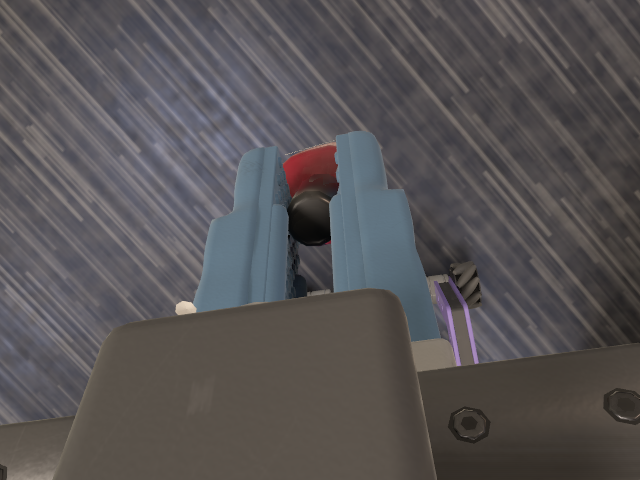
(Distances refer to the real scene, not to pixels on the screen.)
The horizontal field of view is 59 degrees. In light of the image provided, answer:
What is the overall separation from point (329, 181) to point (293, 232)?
0.026 meters

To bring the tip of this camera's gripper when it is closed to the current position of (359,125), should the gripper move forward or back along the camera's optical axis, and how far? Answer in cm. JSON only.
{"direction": "forward", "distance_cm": 104.5}

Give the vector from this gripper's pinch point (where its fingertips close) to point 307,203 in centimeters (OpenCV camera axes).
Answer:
(-0.2, 0.7, -2.5)

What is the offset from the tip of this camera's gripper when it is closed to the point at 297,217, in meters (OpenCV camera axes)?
(-0.004, 0.011, -0.024)

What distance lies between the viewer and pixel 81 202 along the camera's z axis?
50.26 inches

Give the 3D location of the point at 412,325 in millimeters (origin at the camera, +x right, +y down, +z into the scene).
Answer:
(15, 14, 92)

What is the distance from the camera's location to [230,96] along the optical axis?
3.969 feet

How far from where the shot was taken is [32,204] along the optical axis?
1285 millimetres

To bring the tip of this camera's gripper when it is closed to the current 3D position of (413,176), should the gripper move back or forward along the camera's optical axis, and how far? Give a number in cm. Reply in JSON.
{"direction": "forward", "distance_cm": 105.8}

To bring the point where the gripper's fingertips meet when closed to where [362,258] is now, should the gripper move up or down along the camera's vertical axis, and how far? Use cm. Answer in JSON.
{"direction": "down", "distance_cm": 1.9}

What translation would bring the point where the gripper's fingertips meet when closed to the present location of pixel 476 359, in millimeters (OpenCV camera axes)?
(269, 220, 815)

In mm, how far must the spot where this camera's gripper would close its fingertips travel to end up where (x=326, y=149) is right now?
18

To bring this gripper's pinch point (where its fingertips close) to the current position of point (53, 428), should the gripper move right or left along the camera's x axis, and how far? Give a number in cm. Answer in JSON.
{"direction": "left", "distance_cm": 3.5}

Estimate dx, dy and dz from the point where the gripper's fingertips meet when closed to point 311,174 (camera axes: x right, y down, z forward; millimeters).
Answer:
(-1, -3, 10)

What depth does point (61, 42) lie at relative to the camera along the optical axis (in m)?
1.213

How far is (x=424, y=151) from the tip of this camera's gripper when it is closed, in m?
1.083

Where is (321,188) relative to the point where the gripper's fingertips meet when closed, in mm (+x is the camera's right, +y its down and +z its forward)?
(1, 3, -20)

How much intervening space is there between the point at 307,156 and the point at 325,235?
0.044 meters

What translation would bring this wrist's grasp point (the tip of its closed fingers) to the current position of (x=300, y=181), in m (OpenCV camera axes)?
(-0.005, -0.001, 0.010)
